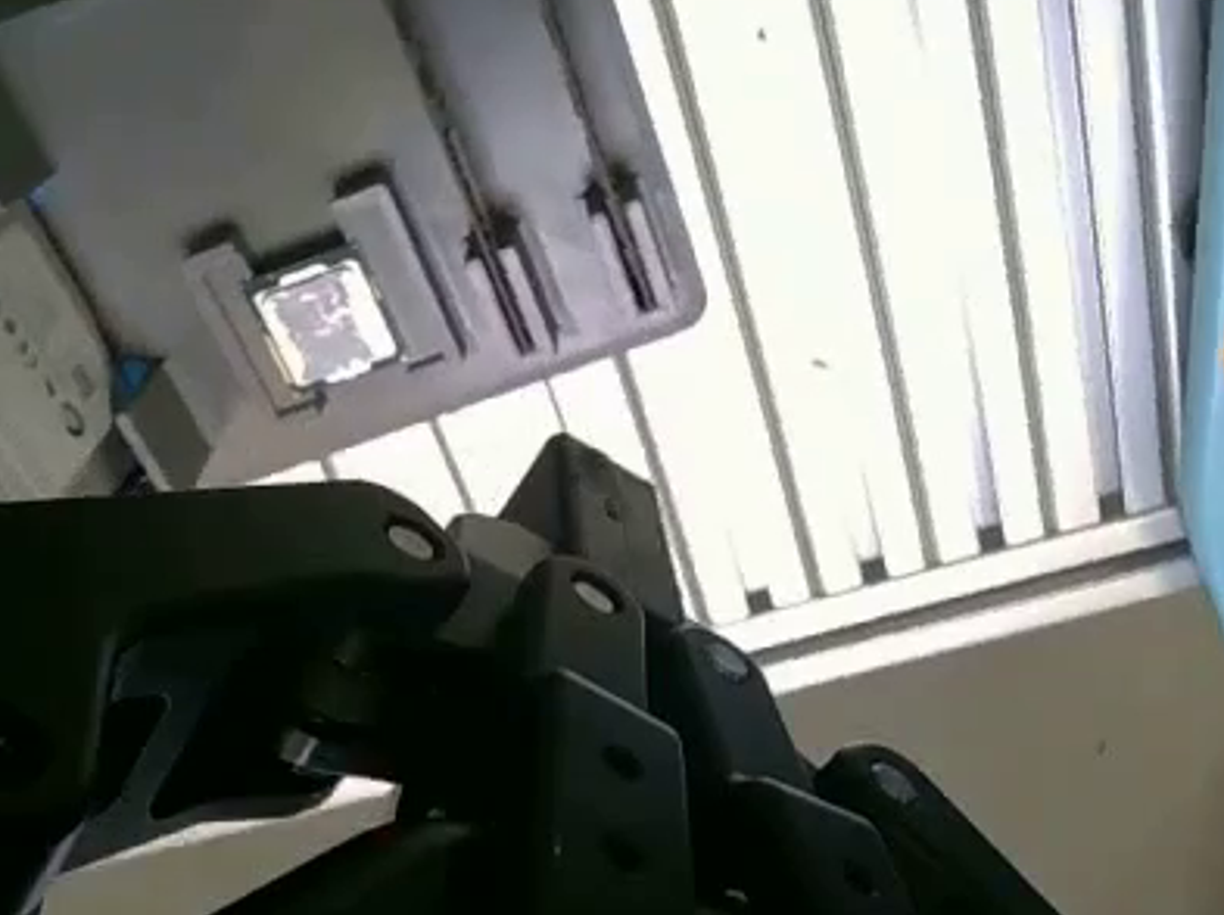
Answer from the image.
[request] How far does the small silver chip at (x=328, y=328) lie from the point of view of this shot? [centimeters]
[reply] Roughly 35.4 centimeters from the viewpoint.
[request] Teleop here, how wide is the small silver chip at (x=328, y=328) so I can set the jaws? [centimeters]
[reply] That'd be about 3.4 centimeters.
